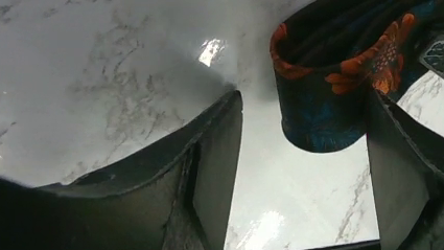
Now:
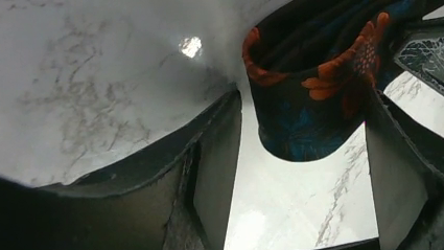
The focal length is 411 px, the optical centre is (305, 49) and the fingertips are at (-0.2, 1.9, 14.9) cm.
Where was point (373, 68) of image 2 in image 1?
[393, 66]
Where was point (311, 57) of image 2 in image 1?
[335, 53]
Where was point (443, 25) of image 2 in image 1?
out of view
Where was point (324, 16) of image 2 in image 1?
[349, 14]
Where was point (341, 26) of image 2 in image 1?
[365, 24]
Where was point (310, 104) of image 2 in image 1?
[332, 97]
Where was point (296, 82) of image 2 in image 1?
[320, 77]
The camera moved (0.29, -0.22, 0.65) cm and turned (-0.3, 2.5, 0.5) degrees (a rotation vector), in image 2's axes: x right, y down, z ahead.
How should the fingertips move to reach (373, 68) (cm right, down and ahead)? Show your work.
In image 1: (393, 66)
Lens distortion: small
Without the rotation = (393, 66) rotated by (0.3, -2.5, -0.5) degrees = (375, 63)
Parallax in y = 63 - 68 = -5 px, too small to triangulate
Depth by eye ≈ 15.0 cm
Right of the camera = (x - centre x) * depth / focal length = (373 - 305) * 15.0 / 411 = 2.5 cm
Down from the camera = (y - centre y) * depth / focal length = (68 - 49) * 15.0 / 411 = 0.7 cm
Offset = (right, down, depth) - fingertips = (2.5, 0.7, 15.0) - (-0.2, 1.9, 14.9) = (2.7, -1.2, 0.1) cm
Between the fingers? maybe
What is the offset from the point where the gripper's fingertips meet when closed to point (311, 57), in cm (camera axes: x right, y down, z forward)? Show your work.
In image 1: (335, 53)
Lens distortion: small
Without the rotation = (335, 53) rotated by (0.3, -2.5, -0.5) degrees = (317, 51)
Parallax in x = 317 - 311 = 6 px, too small to triangulate
Depth by eye ≈ 14.6 cm
Right of the camera = (x - centre x) * depth / focal length = (311 - 305) * 14.6 / 411 = 0.2 cm
Down from the camera = (y - centre y) * depth / focal length = (57 - 49) * 14.6 / 411 = 0.3 cm
Offset = (right, down, depth) - fingertips = (0.2, 0.3, 14.6) - (-0.2, 1.9, 14.9) = (0.4, -1.6, -0.3) cm
Between the fingers? maybe
